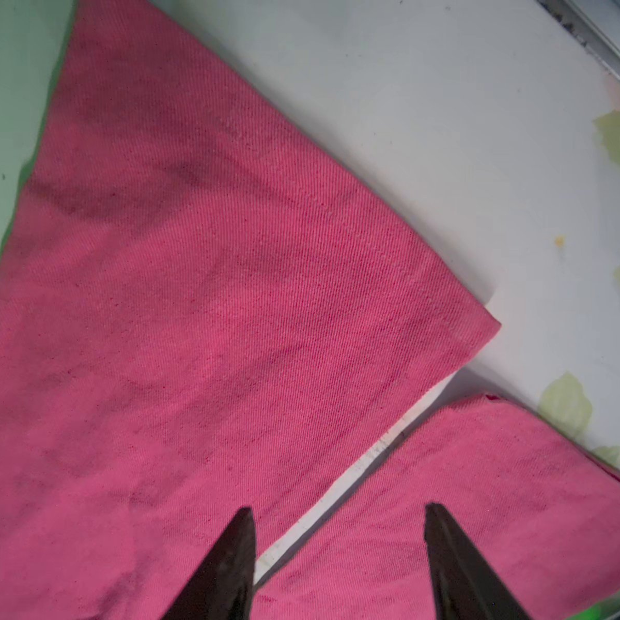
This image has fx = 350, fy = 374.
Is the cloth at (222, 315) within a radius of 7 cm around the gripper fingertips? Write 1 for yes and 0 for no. 0
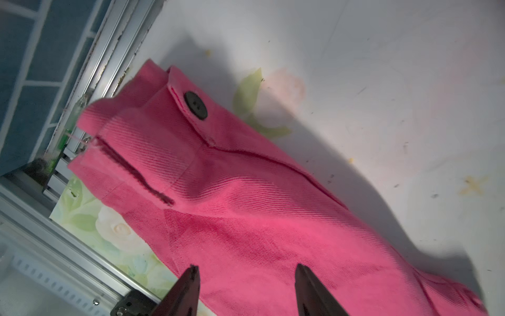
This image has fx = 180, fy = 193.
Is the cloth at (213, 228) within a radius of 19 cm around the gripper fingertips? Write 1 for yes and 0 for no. 1
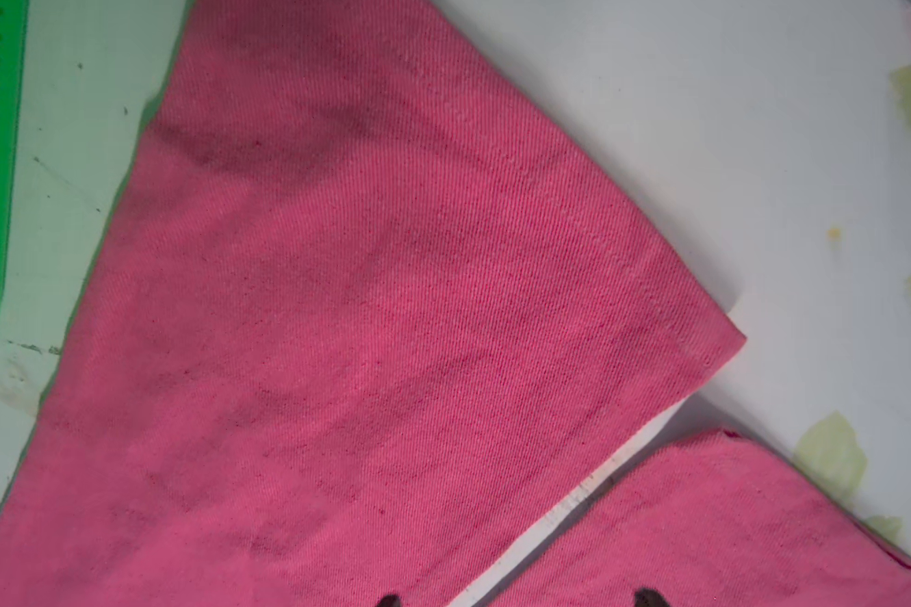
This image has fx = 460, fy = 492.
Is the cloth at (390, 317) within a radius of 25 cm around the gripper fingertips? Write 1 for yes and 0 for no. 1
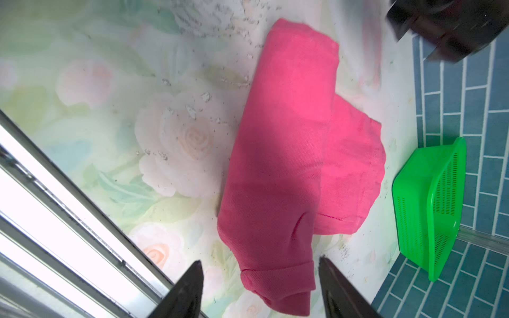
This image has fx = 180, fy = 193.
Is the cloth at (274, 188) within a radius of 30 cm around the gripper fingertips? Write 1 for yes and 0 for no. 1
